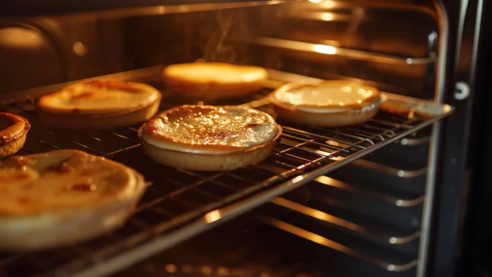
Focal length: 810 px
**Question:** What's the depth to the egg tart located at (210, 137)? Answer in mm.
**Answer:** 610

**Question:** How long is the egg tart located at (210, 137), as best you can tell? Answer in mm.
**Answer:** 103

